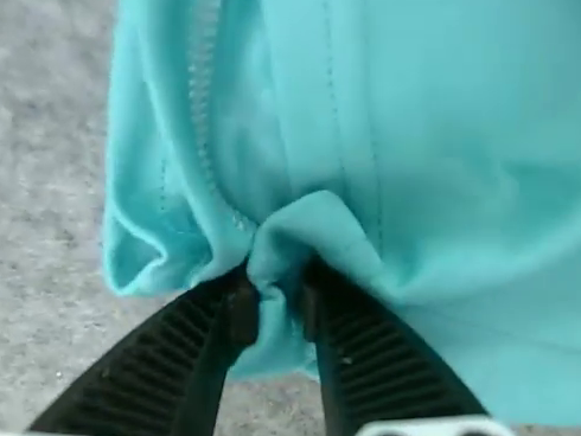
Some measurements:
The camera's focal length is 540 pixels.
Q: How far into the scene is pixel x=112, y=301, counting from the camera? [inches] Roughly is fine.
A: 5 in
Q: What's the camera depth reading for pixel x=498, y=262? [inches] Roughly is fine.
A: 5 in
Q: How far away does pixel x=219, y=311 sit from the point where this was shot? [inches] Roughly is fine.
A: 4 in
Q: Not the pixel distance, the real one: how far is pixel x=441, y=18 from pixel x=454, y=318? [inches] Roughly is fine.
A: 3 in
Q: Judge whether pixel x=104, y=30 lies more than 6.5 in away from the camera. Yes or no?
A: no
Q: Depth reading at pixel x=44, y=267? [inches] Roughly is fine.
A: 5 in
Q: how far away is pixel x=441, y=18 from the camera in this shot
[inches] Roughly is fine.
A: 4 in
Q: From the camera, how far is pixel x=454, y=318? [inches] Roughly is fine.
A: 5 in
